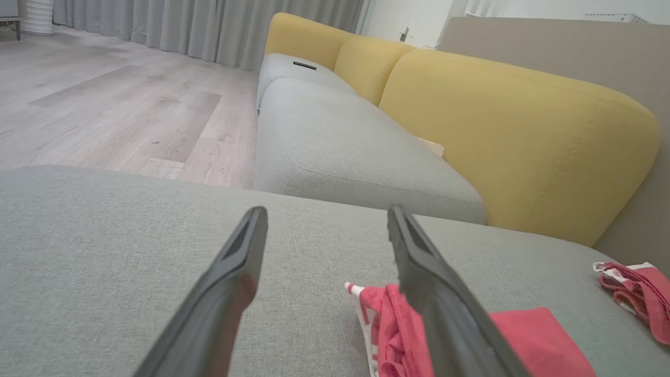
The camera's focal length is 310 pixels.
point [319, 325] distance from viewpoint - 0.25m
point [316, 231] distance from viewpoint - 0.38m
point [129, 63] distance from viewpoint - 2.31m
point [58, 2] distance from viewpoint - 2.82m
